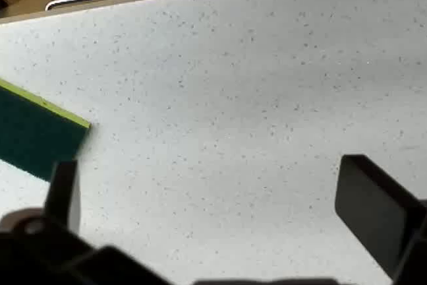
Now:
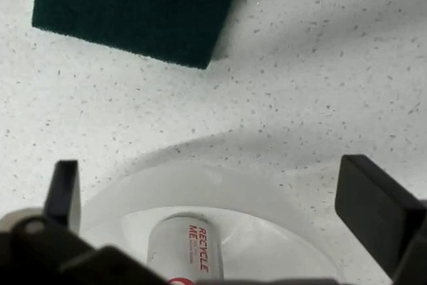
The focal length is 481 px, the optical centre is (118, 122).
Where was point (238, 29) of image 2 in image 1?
[85, 165]
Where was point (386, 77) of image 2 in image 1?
[172, 212]
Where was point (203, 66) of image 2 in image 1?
hidden
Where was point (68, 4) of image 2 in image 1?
out of view
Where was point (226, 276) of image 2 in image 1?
out of view
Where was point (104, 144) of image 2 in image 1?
out of view
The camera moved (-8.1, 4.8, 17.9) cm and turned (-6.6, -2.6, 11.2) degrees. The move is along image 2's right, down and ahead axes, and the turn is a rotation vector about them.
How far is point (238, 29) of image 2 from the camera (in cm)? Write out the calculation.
Match in image 1: (85, 165)
Lens distortion: small
Corrected for the turn = (85, 165) rotated by (6.6, 2.6, -11.2) degrees = (110, 113)
Shift in x = 110 - 238 = -128 px
Pixels from centre = 110 - 118 = -8 px
Depth = (focal length * move right - pixels from centre * move ahead) / shift = (481 * (-8.1) - (-8) * 17.9) / (-128) = (-3896.1 - (-143.2)) / (-128) = -3752.9 / (-128) = 29.3 cm
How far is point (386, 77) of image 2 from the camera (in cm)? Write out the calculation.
Match in image 1: (172, 212)
Lens distortion: small
Corrected for the turn = (172, 212) rotated by (6.6, 2.6, -11.2) degrees = (204, 142)
Shift in x = 204 - 386 = -182 px
Pixels from centre = 204 - 118 = 86 px
Depth = (focal length * move right - pixels from centre * move ahead) / shift = (481 * (-8.1) - 86 * 17.9) / (-182) = (-3896.1 - 1539.4) / (-182) = -5435.5 / (-182) = 29.9 cm
